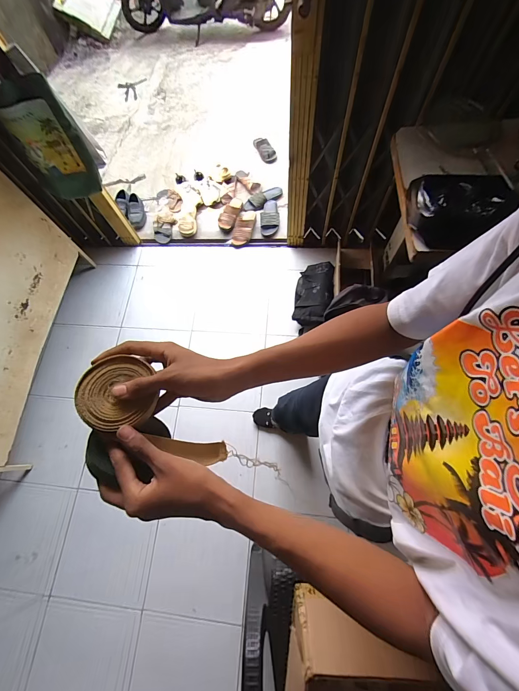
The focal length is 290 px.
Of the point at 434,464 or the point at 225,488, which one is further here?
the point at 225,488

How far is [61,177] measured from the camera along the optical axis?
1115mm

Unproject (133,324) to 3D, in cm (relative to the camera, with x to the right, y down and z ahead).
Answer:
(-65.6, -11.1, 151.0)

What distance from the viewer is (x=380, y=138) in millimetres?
1145

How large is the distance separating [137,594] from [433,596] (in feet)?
4.42

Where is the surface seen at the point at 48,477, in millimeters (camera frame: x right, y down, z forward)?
(-957, 596, 1322)

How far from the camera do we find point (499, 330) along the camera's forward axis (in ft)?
0.73

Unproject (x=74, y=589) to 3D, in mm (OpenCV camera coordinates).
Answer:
(-752, 986, 1194)

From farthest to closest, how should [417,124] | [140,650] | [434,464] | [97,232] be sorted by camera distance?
[97,232] > [140,650] > [417,124] > [434,464]

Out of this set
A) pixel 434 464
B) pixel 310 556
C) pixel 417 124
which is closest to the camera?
pixel 434 464

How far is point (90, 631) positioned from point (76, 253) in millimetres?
1643

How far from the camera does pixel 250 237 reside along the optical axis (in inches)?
66.34

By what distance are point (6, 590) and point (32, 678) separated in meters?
0.31

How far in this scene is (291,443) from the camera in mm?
1370

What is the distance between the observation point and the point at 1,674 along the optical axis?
3.595ft

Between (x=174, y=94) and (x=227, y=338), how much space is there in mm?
1992

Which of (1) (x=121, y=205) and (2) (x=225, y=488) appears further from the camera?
(1) (x=121, y=205)

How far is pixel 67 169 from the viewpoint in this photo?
3.554ft

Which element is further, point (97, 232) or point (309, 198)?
point (97, 232)

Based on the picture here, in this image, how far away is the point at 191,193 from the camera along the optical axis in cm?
173.1

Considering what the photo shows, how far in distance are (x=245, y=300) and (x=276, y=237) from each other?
0.44 meters

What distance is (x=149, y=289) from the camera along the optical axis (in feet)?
5.21

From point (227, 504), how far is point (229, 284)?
1.40 meters
